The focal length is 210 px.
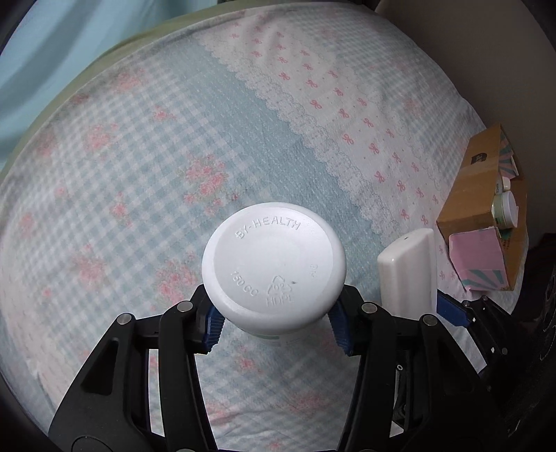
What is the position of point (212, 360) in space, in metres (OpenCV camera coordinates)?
(-0.065, 0.145, 0.167)

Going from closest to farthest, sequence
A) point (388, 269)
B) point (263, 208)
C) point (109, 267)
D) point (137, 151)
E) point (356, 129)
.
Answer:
1. point (263, 208)
2. point (388, 269)
3. point (109, 267)
4. point (137, 151)
5. point (356, 129)

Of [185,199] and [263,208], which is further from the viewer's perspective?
[185,199]

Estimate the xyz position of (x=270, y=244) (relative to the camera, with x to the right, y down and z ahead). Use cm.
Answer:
(-0.3, 1.2, 8.3)

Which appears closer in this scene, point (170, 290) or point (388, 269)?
point (388, 269)

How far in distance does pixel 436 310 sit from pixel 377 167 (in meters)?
0.183

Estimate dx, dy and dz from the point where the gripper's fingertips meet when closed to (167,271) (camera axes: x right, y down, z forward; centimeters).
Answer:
(-10.4, 2.0, 4.8)

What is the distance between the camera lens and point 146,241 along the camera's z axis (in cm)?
17.9

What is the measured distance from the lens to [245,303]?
72 millimetres

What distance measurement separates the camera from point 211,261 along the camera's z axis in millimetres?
82

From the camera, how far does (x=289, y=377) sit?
178 millimetres

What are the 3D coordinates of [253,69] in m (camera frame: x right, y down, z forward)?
(-0.033, -0.195, 0.243)

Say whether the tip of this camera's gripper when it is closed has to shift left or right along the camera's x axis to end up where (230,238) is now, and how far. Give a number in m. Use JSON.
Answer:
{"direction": "left", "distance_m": 0.019}

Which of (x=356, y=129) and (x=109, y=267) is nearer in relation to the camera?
(x=109, y=267)

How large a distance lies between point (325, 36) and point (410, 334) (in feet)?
1.456

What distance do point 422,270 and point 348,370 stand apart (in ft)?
0.530

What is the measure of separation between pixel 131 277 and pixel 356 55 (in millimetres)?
474

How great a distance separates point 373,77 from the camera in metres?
0.290

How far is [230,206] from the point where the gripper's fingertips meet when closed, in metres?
0.095

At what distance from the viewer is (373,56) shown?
308 millimetres

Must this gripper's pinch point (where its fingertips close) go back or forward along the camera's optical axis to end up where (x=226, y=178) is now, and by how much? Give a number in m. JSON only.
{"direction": "forward", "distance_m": 0.077}

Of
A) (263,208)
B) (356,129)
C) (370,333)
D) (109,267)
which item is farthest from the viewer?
(356,129)

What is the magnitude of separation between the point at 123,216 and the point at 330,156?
0.238m

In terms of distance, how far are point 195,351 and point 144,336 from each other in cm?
2.2

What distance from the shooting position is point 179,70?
0.724 ft

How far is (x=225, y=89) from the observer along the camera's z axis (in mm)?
229

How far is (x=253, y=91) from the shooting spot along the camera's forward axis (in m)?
0.236
